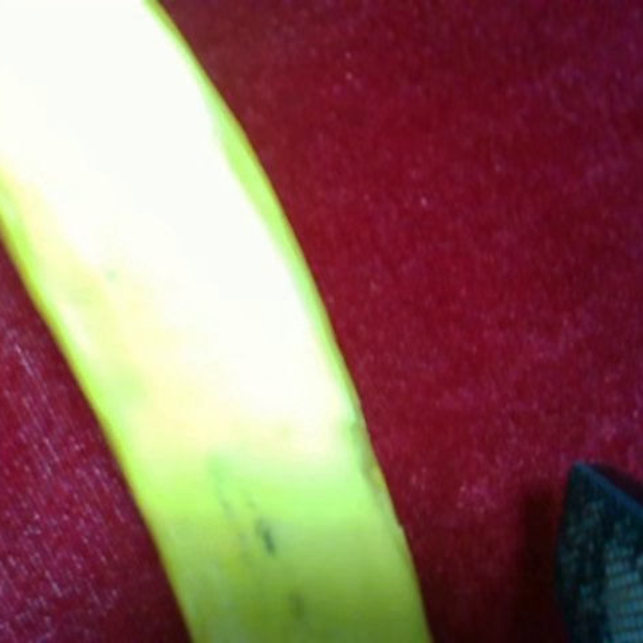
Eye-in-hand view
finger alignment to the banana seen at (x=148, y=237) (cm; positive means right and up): [-1.2, 4.9]
